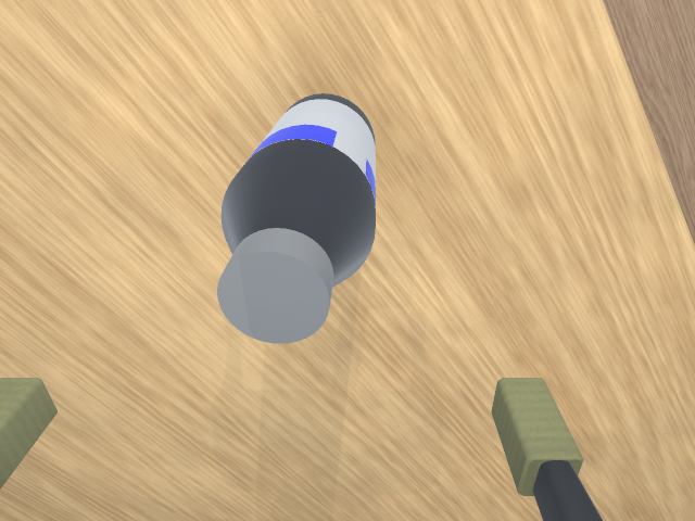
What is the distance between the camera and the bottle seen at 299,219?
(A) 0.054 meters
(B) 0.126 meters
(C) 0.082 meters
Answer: (B) 0.126 meters
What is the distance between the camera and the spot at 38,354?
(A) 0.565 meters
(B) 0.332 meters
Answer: (B) 0.332 meters
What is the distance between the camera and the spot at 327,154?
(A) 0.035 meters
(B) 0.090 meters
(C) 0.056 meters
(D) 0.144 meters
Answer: (D) 0.144 meters
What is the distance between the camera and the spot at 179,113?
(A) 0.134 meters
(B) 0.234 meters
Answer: (B) 0.234 meters
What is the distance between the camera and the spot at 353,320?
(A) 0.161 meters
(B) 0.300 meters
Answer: (B) 0.300 meters
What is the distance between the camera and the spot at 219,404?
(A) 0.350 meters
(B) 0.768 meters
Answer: (A) 0.350 meters
